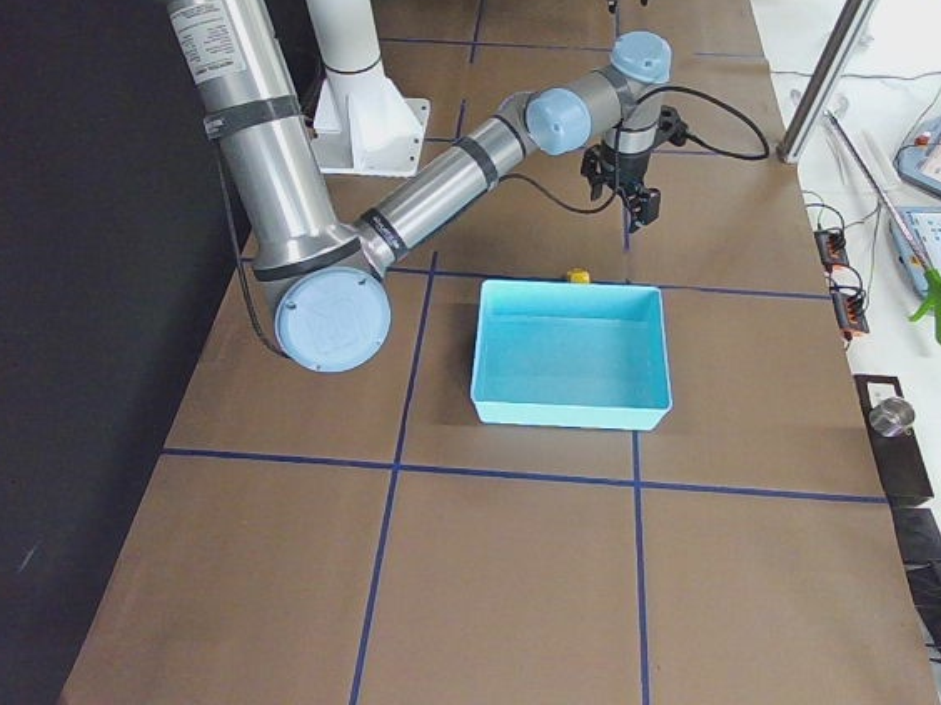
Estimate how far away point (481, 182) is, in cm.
85.1
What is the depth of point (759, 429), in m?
1.062
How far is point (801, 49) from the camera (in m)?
1.878
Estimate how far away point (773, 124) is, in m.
1.517
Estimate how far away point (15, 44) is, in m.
0.760
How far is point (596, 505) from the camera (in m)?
0.985
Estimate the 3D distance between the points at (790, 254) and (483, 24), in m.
1.080
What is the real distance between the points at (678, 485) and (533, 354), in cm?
33.7
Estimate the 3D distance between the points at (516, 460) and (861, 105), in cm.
143.8
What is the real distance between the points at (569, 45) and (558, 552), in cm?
132.9
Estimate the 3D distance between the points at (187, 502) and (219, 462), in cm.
7.4
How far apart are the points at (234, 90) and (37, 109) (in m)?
0.432
